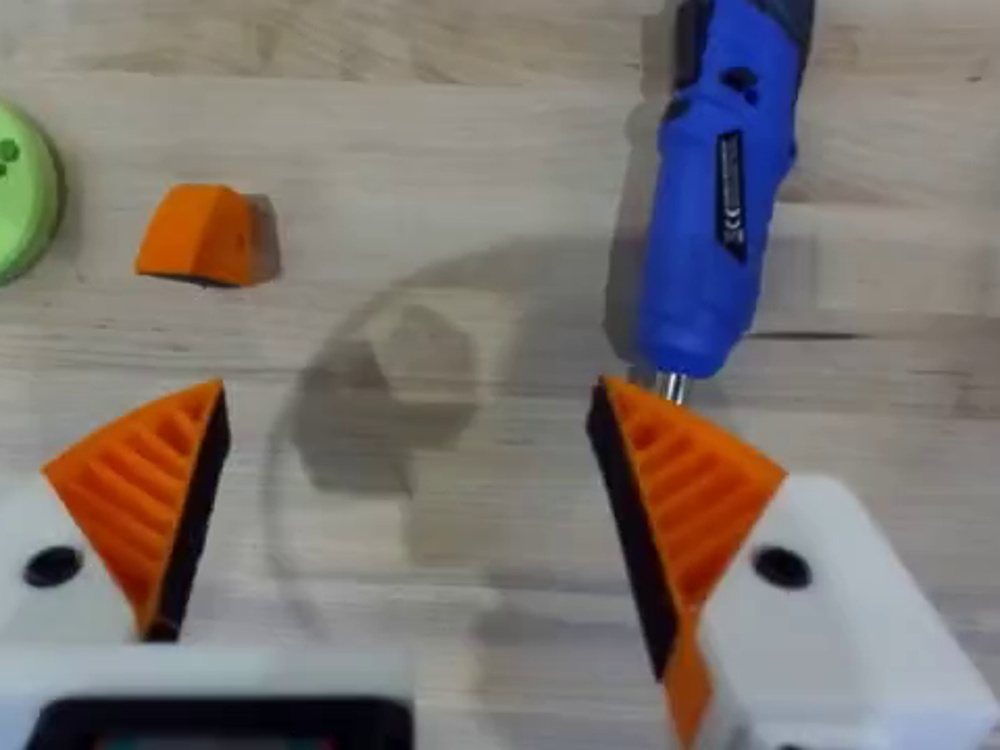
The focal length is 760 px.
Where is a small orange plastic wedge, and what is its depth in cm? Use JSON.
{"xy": [196, 248], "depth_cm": 26.3}
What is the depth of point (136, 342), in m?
0.350
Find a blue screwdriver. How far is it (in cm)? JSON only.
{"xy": [744, 38], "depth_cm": 29.7}
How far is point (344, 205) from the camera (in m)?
0.343
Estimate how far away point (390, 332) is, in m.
0.345
